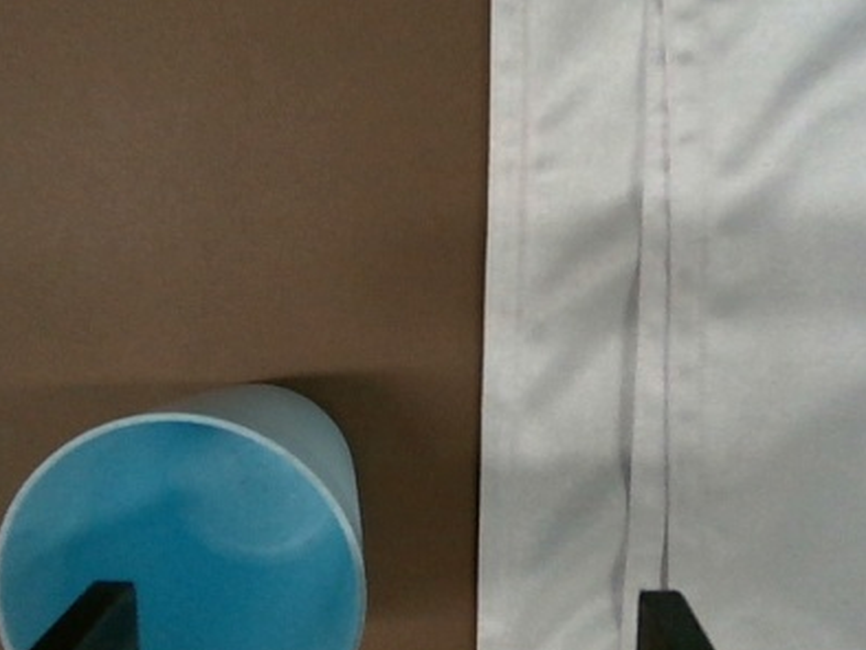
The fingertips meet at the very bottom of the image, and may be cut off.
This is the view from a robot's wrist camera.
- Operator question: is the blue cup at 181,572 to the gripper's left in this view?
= yes
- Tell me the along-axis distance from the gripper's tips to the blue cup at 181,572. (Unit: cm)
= 7.5
